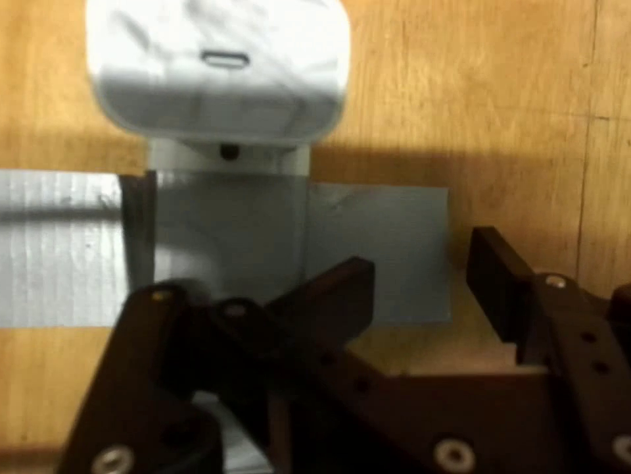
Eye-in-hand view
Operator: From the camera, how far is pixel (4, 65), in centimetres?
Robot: 14.8 cm.
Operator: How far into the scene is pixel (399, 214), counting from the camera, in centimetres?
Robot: 16.5 cm.
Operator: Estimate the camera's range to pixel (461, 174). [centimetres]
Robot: 16.8 cm.
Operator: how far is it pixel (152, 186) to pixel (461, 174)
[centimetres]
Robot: 10.2 cm.
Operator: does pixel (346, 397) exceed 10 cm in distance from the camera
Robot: Nope.
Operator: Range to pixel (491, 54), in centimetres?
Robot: 16.8 cm.
